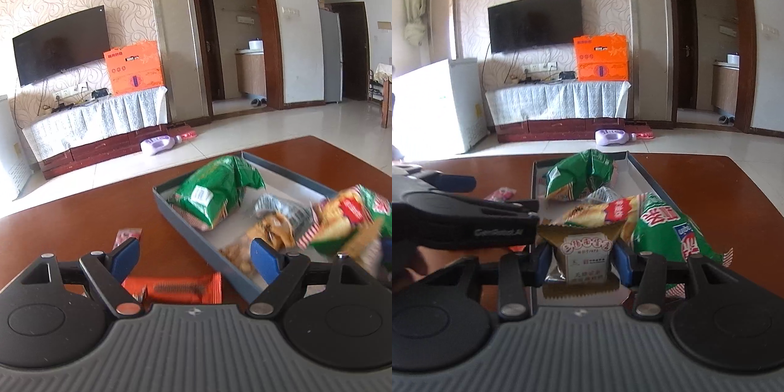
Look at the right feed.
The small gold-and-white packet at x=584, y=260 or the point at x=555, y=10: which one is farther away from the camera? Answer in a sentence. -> Comparing the small gold-and-white packet at x=584, y=260 with the point at x=555, y=10, the object at greater depth is the point at x=555, y=10.
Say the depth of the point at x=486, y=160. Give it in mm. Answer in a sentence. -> In camera coordinates, the point at x=486, y=160 has a depth of 524 millimeters.
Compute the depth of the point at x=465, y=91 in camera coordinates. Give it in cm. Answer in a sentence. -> The point at x=465, y=91 appears at a camera distance of 177.0 centimeters.
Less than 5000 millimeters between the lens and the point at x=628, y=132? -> Yes
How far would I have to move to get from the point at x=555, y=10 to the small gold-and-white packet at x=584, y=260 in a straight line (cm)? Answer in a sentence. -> In the real scene, the point at x=555, y=10 and the small gold-and-white packet at x=584, y=260 are separated by 235.6 centimeters, point to point.
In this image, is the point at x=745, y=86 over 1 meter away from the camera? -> Yes
